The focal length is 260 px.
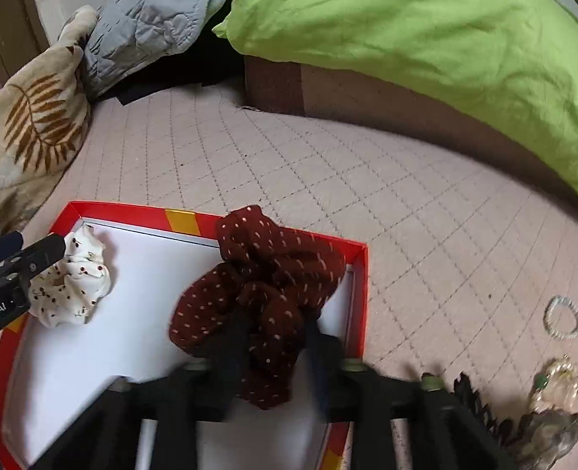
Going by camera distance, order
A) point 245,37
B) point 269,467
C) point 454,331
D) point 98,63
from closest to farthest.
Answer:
point 269,467
point 454,331
point 245,37
point 98,63

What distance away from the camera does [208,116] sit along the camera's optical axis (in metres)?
0.31

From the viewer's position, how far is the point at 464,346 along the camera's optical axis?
13.3cm

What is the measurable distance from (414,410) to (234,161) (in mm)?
244

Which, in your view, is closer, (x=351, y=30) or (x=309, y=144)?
(x=351, y=30)

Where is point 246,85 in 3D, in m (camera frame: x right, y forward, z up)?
(-0.059, 0.337, 0.223)

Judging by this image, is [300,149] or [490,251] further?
[300,149]

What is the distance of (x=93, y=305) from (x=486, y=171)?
0.41 m

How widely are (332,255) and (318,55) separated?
0.616 feet

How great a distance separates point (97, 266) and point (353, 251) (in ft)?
0.57

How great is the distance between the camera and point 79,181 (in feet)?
0.82

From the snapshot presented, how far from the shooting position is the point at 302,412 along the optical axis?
4.50 inches

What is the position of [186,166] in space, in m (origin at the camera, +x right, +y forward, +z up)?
(-0.104, 0.247, 0.071)

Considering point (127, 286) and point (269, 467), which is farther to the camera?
point (127, 286)

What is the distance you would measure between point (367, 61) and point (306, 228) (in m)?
0.16

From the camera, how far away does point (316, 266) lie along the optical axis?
0.413ft

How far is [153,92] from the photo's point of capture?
338 mm

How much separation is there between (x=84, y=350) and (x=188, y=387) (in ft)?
0.44

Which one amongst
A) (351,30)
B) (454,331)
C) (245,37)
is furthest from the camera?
(245,37)

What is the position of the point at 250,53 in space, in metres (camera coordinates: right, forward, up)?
(-0.037, 0.223, 0.190)

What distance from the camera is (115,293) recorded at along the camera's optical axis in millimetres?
154

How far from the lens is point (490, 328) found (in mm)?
137

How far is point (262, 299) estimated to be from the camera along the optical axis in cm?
11.8
